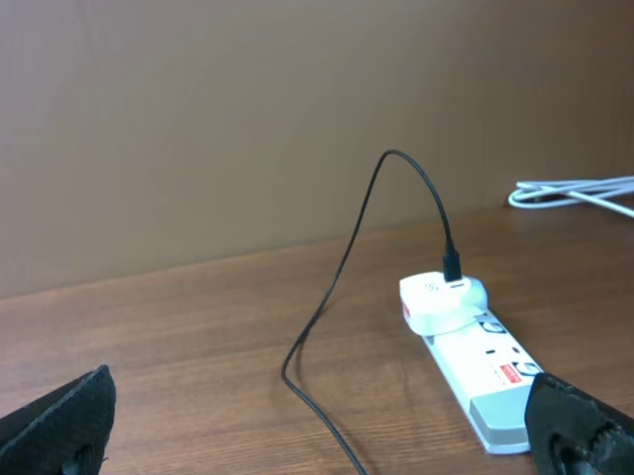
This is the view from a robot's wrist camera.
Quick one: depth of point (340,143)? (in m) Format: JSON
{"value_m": 0.586}
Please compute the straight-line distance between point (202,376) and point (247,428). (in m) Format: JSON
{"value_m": 0.087}
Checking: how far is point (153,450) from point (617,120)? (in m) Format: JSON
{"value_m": 0.695}
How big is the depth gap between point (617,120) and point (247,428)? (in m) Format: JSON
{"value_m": 0.261}
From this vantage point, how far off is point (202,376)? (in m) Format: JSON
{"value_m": 0.402}
